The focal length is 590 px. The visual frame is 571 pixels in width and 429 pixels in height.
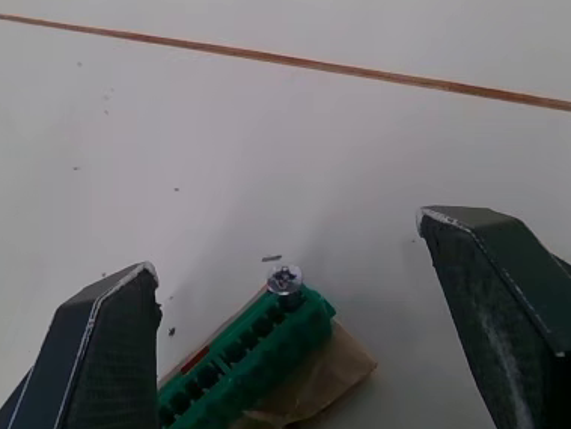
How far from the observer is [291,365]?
0.355ft

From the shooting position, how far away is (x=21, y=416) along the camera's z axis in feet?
0.208

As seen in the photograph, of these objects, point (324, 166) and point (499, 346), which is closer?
point (499, 346)

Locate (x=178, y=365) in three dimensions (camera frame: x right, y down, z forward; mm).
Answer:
(-21, 29, 114)

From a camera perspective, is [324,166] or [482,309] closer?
[482,309]

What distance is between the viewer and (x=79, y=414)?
0.064m

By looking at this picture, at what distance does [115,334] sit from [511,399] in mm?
55

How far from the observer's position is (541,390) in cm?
6.7

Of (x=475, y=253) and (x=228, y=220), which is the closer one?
(x=475, y=253)

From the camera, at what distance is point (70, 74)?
18.3 centimetres

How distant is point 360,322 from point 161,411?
4.2 cm

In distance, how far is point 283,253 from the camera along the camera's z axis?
5.08 inches

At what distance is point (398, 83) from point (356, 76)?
0.038 ft

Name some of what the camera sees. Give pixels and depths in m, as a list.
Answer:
- small screw [282,279]: 0.107 m
- green strip [243,374]: 0.102 m

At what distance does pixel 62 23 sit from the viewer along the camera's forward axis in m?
0.199

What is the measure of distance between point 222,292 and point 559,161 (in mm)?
78

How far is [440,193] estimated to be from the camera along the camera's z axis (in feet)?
0.432

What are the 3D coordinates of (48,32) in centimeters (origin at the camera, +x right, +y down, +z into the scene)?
(-8.3, -6.4, 20.2)
